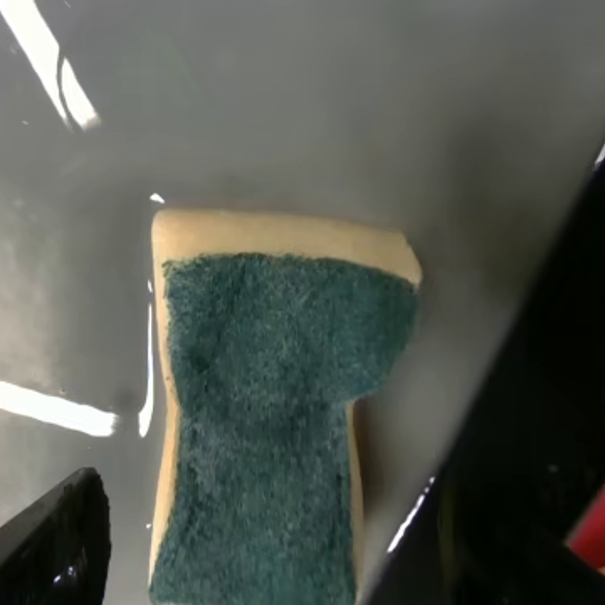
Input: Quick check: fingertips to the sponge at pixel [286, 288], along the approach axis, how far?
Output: 0.020 m in the pointing direction.
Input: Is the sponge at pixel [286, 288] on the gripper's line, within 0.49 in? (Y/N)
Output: N
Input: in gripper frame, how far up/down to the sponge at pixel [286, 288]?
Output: It's 0.031 m up.
